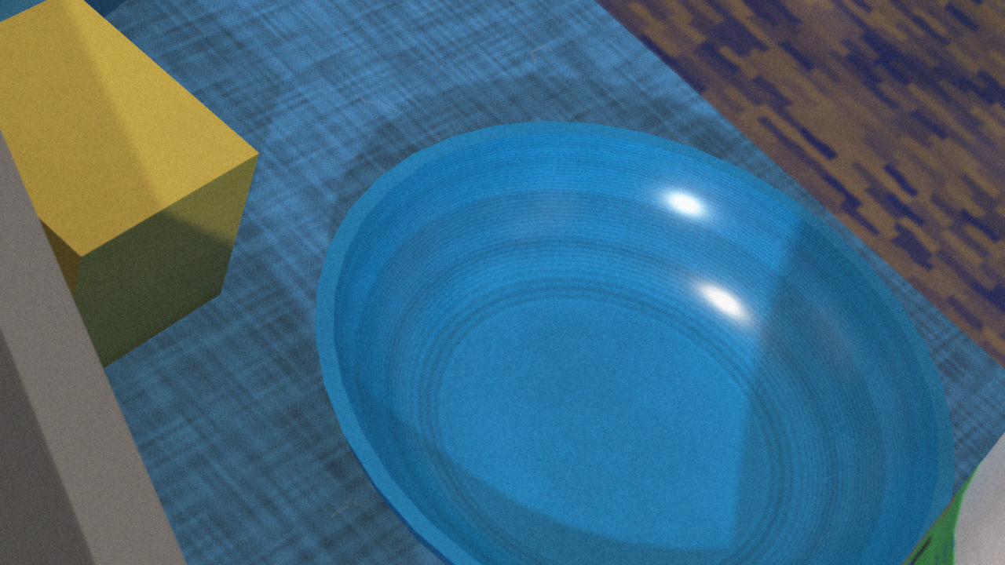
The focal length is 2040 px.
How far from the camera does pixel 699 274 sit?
1.255ft

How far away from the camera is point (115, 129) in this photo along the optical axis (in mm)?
327

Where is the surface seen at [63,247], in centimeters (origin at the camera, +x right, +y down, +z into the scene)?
(-6.7, -0.5, 31.1)

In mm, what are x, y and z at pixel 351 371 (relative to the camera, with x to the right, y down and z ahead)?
(-25, 15, 335)

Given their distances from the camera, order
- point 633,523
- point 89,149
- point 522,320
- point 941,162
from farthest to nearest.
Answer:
1. point 941,162
2. point 522,320
3. point 633,523
4. point 89,149

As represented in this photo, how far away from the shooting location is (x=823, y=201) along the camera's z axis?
6.042 ft

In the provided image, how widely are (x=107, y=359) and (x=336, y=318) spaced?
0.132 feet

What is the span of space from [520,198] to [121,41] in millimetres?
79

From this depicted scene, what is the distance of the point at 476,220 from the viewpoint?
37.1 cm

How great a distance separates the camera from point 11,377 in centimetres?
24.7

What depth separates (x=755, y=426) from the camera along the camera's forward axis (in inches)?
14.52

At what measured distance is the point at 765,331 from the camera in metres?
0.378

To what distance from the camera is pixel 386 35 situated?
1.364 feet

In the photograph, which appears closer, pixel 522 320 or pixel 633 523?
pixel 633 523

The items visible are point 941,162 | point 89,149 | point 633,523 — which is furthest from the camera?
point 941,162

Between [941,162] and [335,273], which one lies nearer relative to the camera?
[335,273]

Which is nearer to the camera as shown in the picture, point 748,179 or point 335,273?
point 335,273

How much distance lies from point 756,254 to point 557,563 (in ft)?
0.258

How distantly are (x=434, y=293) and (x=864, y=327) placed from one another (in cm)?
7.9

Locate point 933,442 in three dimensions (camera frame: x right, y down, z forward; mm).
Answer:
(74, 28, 351)

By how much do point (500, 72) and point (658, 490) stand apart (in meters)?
0.106

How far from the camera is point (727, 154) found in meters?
0.421

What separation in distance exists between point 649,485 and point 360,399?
55 millimetres
